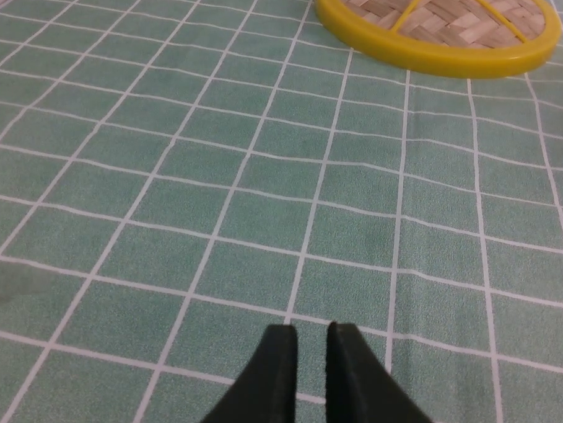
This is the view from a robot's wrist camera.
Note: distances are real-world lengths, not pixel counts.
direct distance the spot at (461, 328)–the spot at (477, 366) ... 2 cm
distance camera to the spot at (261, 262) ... 29 cm
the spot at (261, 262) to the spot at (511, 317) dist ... 13 cm
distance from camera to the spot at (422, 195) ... 34 cm
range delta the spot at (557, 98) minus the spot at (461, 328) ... 17 cm
